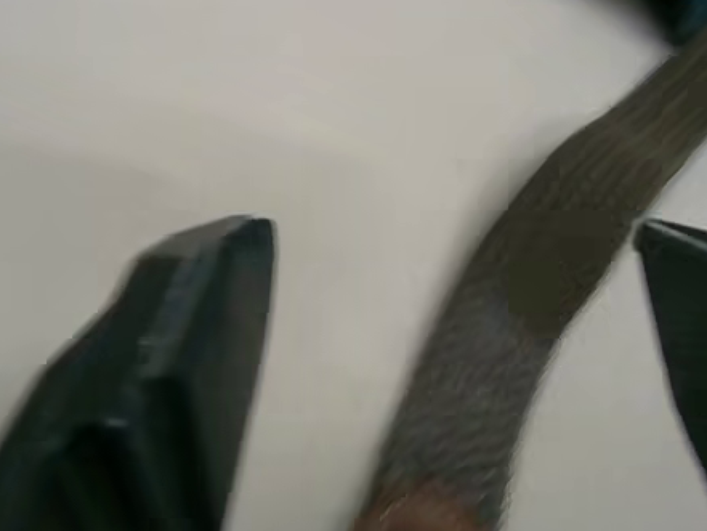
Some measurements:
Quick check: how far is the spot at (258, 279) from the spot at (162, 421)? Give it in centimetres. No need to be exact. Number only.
3
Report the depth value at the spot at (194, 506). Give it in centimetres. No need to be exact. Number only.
7
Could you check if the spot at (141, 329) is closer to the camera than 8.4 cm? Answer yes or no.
yes
